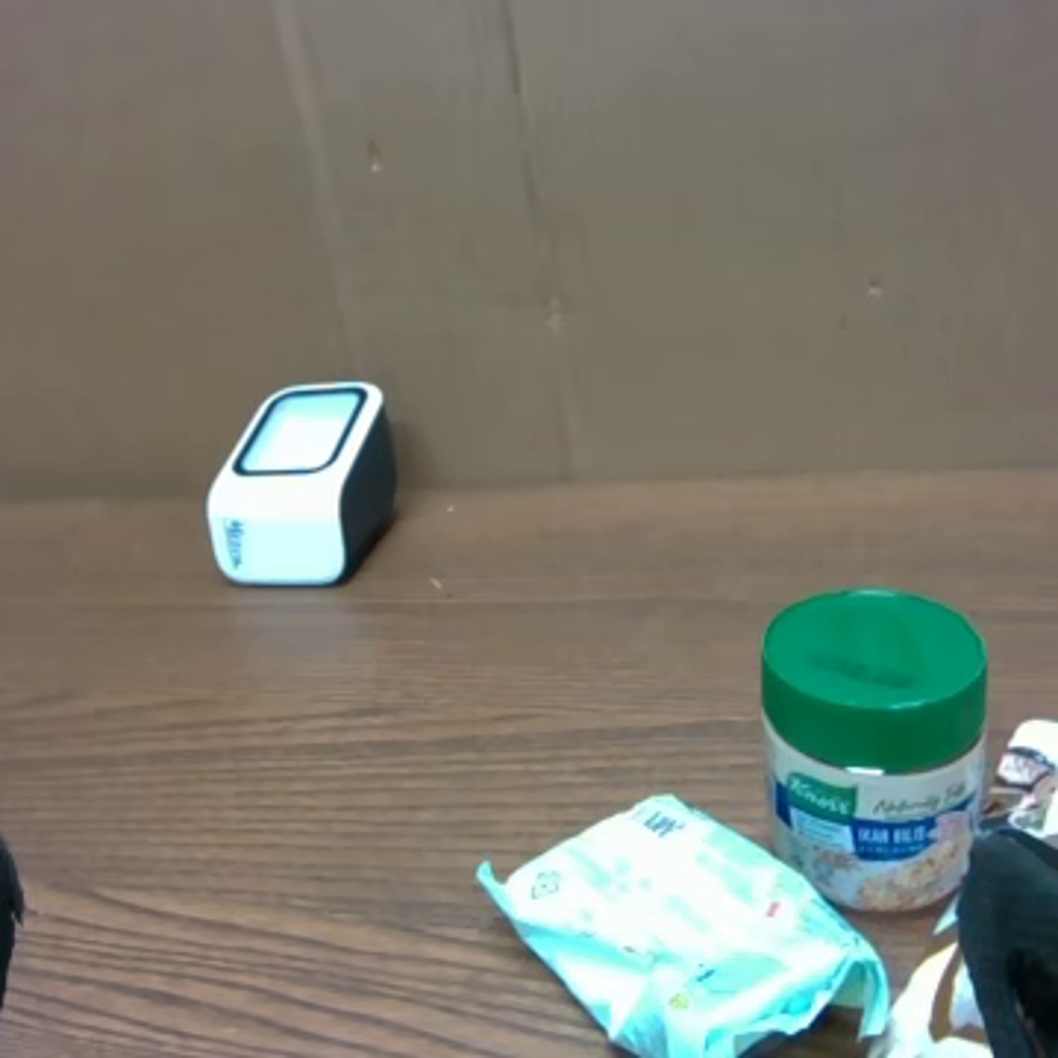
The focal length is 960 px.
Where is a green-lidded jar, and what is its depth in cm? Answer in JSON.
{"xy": [874, 692], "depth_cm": 27.4}
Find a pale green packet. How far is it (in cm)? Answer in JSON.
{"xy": [697, 944], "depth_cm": 27.3}
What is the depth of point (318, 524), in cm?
55.1
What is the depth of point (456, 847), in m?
0.359
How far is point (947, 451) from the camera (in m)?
0.579
